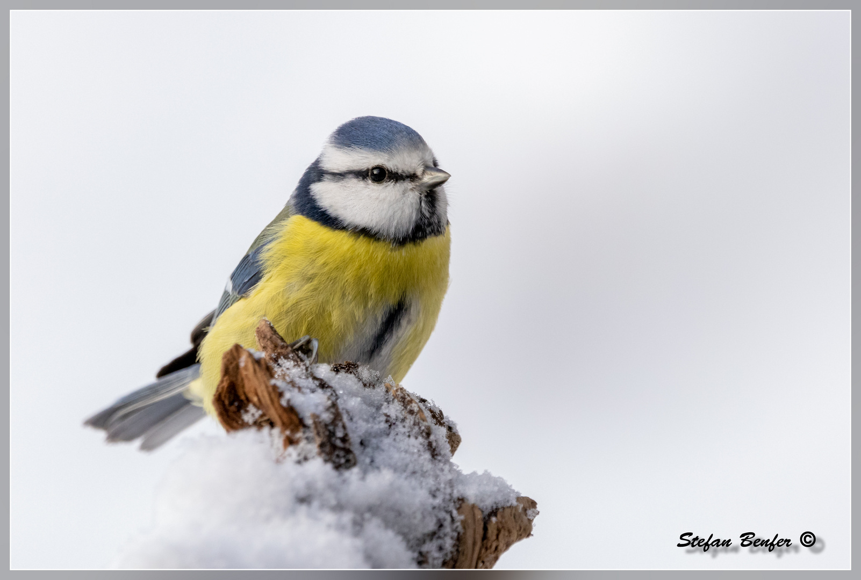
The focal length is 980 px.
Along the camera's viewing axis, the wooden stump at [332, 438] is 18.6 centimeters out.
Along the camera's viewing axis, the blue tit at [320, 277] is 24.0 centimeters out.
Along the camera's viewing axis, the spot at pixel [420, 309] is 25.0 centimeters out.
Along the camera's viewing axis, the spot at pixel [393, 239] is 24.4 centimeters out.
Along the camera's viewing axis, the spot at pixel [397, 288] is 24.3 centimeters out.
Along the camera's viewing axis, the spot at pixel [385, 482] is 18.5 centimeters out.
